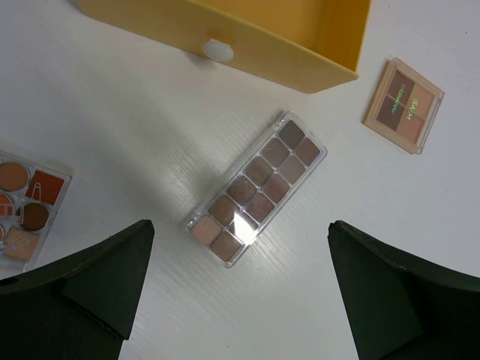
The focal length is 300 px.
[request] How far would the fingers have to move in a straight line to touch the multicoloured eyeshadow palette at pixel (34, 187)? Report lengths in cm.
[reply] 14.7
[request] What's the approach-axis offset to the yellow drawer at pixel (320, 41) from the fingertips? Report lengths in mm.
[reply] 177
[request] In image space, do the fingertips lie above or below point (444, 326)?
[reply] Above.
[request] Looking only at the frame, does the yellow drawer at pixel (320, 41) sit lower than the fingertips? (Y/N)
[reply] N.
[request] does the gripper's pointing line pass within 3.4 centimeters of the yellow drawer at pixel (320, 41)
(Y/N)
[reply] N.
